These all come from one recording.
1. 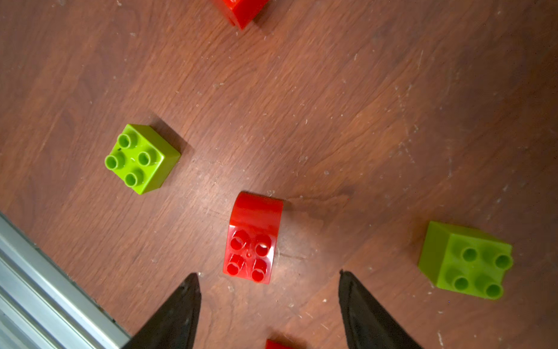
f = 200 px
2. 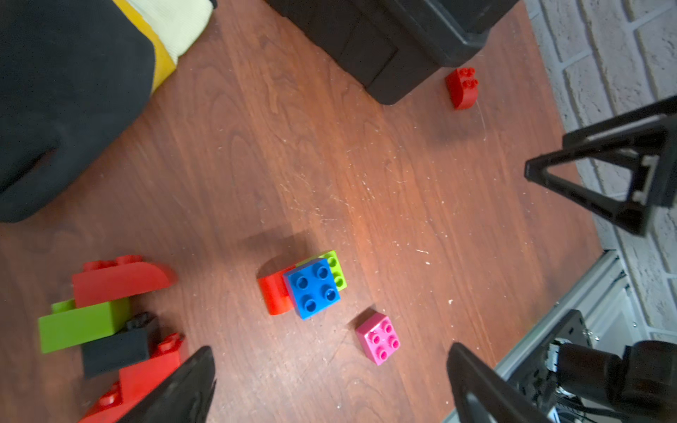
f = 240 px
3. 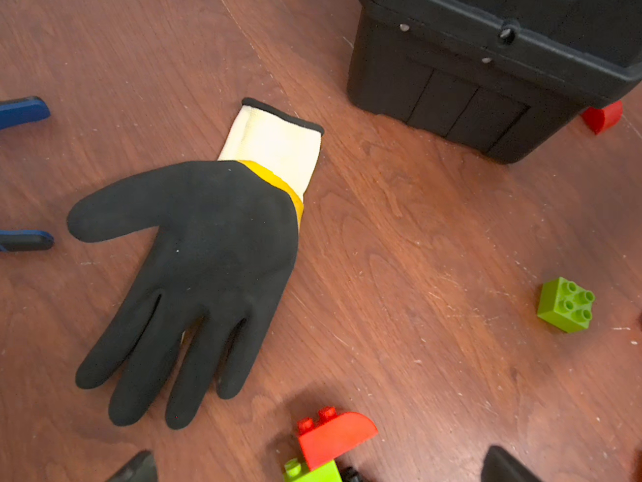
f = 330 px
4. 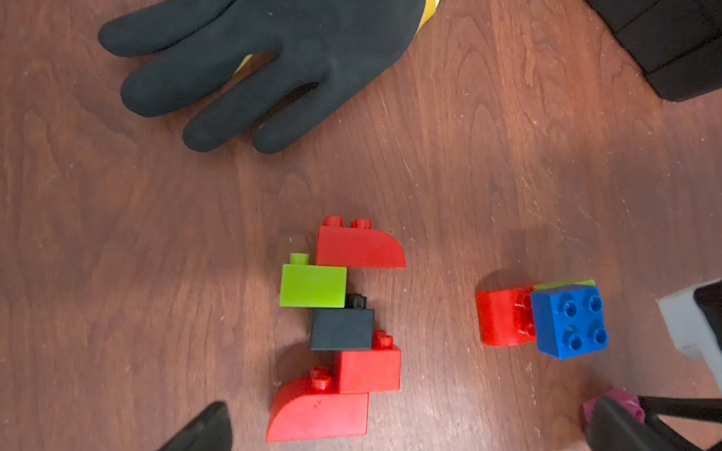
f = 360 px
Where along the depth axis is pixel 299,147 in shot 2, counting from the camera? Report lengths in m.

Approximately 0.242 metres

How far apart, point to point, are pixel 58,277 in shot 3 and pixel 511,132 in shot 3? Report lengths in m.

Approximately 0.376 metres

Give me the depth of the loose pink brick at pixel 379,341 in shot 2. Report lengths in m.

Approximately 0.226 metres

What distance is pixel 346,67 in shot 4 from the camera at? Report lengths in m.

Approximately 0.207 metres

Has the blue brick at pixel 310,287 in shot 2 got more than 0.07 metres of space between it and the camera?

Yes

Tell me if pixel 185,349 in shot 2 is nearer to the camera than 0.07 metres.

No

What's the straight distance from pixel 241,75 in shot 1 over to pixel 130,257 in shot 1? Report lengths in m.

Approximately 0.156 metres

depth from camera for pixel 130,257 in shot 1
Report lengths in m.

Approximately 0.159 metres

